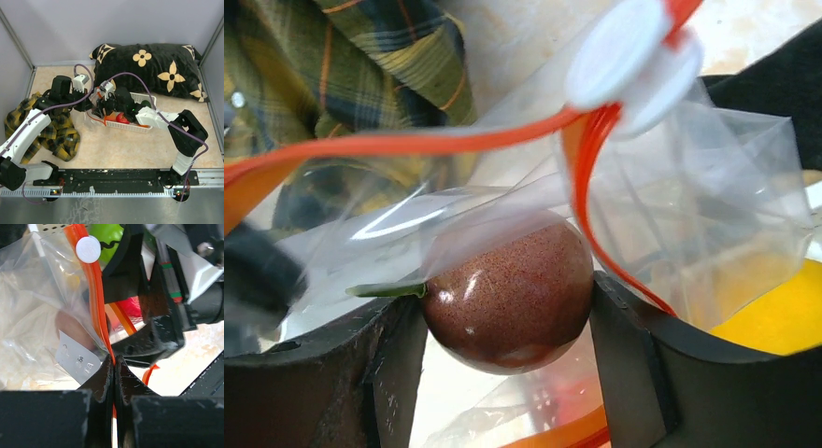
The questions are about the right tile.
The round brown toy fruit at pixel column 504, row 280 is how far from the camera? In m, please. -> The depth is 0.108 m.
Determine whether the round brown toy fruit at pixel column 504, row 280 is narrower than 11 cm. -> yes
